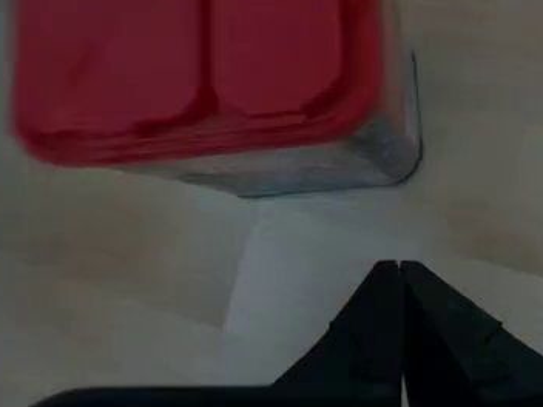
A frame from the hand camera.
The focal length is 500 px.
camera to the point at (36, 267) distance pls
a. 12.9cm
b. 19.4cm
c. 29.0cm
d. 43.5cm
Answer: b
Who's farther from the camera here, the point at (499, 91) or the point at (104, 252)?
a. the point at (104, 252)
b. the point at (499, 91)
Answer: a
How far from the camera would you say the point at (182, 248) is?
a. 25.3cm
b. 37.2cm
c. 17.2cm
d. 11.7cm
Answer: c
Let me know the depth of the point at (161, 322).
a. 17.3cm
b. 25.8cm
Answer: a
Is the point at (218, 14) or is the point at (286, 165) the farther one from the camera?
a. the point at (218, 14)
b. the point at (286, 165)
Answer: b
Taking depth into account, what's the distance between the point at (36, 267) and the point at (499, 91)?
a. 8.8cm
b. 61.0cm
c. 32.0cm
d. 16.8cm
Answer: d
